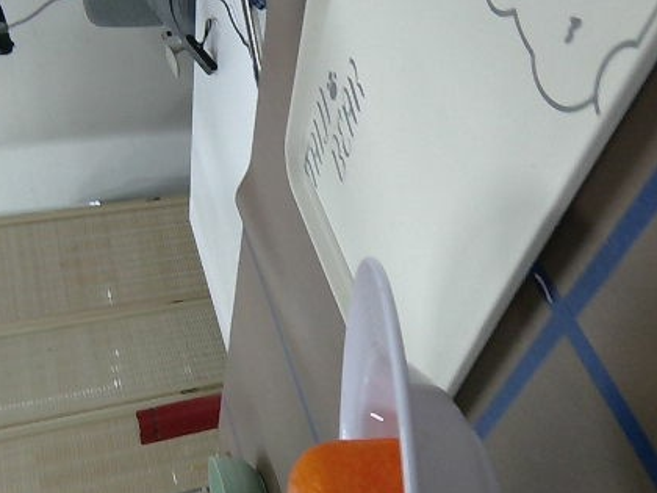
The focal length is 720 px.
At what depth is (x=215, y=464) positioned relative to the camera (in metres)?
0.929

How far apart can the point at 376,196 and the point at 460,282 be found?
0.108m

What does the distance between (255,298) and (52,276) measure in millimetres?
1812

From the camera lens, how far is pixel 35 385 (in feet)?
7.303

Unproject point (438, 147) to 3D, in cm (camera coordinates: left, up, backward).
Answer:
(-5.6, 5.0, -36.8)

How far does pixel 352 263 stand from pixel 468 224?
0.171m

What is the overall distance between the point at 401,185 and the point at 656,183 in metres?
0.192

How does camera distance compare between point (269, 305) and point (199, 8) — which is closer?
point (269, 305)

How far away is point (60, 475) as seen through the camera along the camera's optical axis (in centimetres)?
209.3

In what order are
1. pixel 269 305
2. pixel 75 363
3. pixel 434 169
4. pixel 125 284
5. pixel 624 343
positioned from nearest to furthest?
pixel 624 343 → pixel 434 169 → pixel 269 305 → pixel 75 363 → pixel 125 284

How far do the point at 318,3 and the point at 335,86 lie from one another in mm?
53

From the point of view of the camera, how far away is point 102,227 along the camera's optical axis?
256.3 cm

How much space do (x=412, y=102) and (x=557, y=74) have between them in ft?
0.404

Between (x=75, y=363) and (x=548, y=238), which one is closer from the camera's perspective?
(x=548, y=238)

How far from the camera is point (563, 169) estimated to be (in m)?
0.276

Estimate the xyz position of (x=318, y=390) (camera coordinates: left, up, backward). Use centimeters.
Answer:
(0.9, -12.8, -63.9)

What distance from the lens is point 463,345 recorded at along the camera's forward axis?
1.216 feet

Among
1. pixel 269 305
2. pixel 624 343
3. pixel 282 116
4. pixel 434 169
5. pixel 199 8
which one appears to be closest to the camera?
pixel 624 343

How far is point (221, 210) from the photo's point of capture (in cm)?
146.2

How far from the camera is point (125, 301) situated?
2.426 meters

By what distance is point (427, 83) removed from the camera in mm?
369

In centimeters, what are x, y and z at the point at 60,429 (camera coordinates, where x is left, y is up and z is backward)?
(79.5, -54.4, -216.6)

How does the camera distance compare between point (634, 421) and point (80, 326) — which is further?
point (80, 326)
